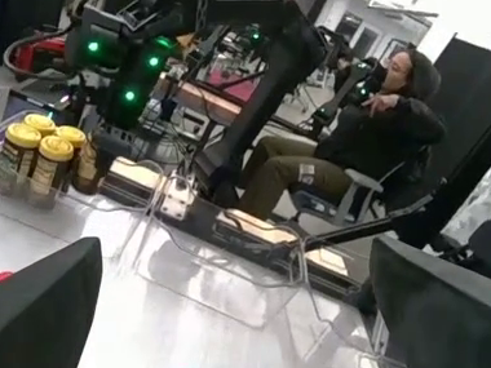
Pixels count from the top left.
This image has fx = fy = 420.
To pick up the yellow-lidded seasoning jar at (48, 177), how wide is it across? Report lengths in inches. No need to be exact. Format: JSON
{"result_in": 2}

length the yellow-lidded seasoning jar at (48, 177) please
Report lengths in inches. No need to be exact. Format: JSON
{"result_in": 5}

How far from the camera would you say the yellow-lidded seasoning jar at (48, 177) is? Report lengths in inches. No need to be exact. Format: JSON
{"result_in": 25}

